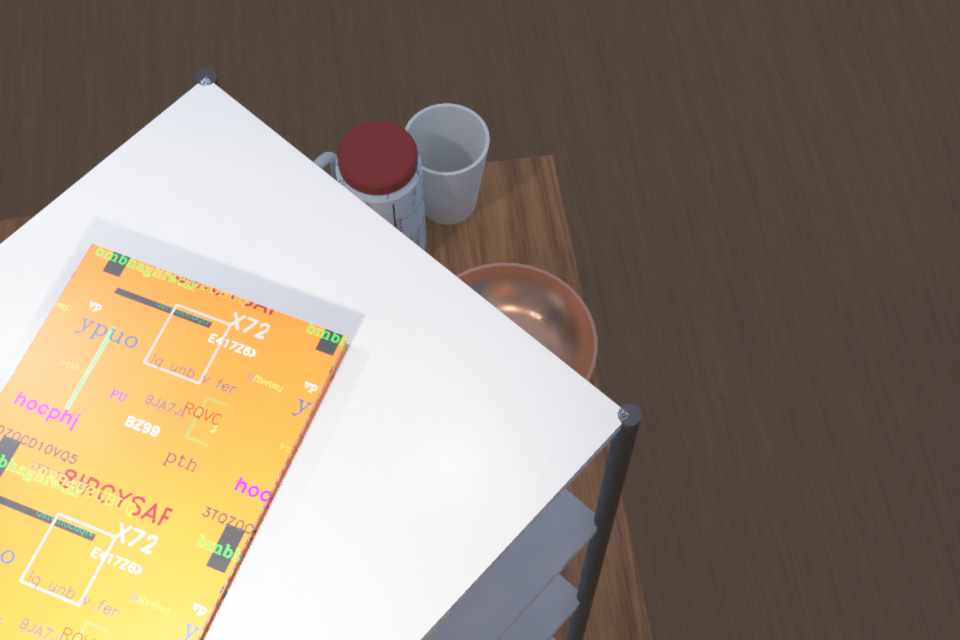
the cup at pixel [450, 151] z-depth:
1.30 m
sensor-to-spot at [622, 559] distance:
1.16 m
distance from the cup at pixel [450, 151] to the spot at [612, 494]:
0.58 m
less depth (the spot at [809, 263] vs the spot at [441, 175]):
the spot at [441, 175]
lens-to-spot at [612, 494] distance:
0.78 m
depth reading for the spot at [549, 283]:
1.25 m
